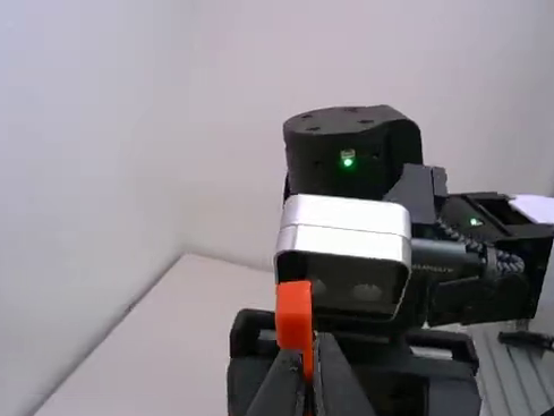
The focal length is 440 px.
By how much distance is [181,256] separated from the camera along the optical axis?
108.8 cm

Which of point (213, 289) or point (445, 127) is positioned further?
point (213, 289)

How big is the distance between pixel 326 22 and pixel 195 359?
66.4cm

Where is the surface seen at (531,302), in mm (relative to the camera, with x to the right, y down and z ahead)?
(149, 55, 249)

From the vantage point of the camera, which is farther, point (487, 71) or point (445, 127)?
point (445, 127)

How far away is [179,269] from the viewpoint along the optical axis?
1.032 m

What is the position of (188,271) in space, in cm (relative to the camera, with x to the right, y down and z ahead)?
(-20.1, 14.5, 103.2)

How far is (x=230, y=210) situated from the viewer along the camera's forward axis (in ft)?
3.412

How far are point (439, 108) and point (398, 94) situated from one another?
0.084m

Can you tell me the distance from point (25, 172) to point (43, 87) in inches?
4.25

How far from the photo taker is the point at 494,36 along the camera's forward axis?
768 millimetres

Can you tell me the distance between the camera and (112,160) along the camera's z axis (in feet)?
2.425

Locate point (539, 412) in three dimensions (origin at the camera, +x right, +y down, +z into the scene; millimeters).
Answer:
(432, 336, 700)

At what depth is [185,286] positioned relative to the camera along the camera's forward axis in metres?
0.976

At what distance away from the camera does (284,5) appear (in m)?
0.844

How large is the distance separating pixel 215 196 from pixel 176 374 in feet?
1.378

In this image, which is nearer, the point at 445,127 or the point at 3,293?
the point at 3,293

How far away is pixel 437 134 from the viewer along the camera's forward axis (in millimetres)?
858

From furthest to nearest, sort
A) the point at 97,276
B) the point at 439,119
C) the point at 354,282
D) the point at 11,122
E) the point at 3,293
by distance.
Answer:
1. the point at 439,119
2. the point at 97,276
3. the point at 3,293
4. the point at 11,122
5. the point at 354,282

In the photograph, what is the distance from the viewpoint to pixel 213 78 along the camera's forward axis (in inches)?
36.67

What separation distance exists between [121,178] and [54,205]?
0.521ft

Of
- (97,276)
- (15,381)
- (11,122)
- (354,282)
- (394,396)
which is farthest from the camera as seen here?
(97,276)

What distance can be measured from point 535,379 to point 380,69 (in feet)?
2.108
